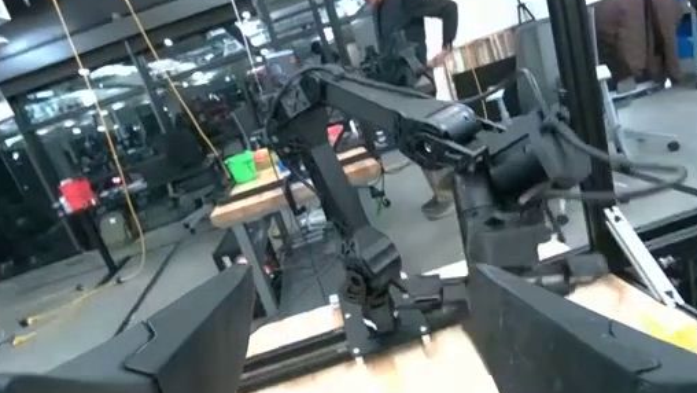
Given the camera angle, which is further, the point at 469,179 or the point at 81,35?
the point at 81,35

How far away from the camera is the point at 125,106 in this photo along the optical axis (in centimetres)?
422.4

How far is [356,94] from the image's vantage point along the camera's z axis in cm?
53.3

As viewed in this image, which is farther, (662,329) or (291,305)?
(291,305)

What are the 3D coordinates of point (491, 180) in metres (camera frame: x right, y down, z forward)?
(0.144, -0.016, 0.458)

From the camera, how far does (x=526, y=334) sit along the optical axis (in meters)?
0.08

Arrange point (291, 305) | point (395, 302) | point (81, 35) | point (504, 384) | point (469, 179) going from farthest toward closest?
point (81, 35)
point (291, 305)
point (395, 302)
point (469, 179)
point (504, 384)

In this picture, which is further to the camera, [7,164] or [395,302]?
[7,164]

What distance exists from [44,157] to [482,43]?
443.3cm

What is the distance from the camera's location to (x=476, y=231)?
0.44m

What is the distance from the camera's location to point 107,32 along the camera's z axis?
4068 millimetres

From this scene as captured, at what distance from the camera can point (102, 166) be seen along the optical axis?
4.33 m

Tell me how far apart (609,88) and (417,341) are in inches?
117.39

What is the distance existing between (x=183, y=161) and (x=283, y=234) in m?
1.68

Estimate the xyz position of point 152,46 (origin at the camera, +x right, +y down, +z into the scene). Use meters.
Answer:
(-1.855, -1.424, 4.135)

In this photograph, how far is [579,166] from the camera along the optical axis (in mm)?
411

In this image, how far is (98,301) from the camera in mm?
3653

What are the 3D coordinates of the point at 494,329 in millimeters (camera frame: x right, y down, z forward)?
(30, 28, 93)

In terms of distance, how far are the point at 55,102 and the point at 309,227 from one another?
293.0 centimetres

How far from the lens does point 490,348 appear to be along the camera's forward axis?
0.10 meters

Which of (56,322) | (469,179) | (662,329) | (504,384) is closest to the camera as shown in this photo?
(504,384)

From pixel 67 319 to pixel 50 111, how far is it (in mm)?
2041

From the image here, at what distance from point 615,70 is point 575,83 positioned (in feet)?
9.18
